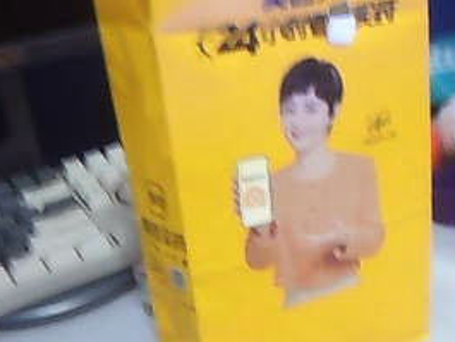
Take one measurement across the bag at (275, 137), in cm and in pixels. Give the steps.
Actual size ≈ 16.8 cm
Edge pixels: (126, 149), (427, 126)
Apparent size = √((427 − 126)² + (149 − 126)²) = 302 px
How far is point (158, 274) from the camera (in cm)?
46.0
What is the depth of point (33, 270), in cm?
54.4
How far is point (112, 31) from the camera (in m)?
0.417
